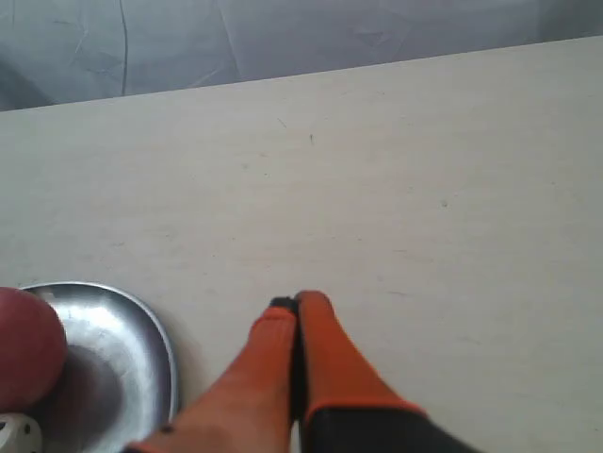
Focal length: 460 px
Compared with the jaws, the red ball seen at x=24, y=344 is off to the left.
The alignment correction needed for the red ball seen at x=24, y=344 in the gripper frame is 16.8 cm to the left and 10.7 cm down.
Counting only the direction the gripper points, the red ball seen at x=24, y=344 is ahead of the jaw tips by 14.1 cm.
